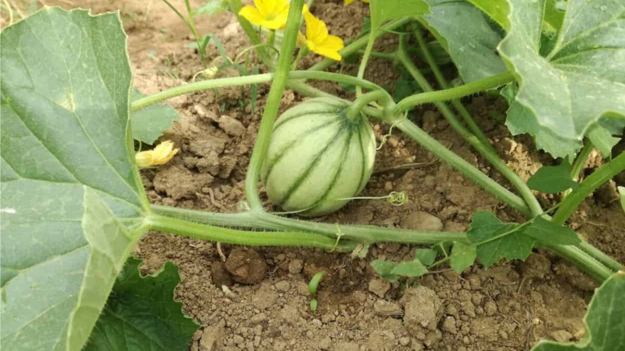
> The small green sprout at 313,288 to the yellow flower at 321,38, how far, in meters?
0.214 m
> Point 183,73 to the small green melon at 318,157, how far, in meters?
0.244 m
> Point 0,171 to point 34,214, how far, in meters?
0.041 m
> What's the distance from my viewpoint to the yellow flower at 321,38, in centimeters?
75.3 cm
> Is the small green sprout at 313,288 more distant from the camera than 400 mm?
yes
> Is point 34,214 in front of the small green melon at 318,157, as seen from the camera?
yes
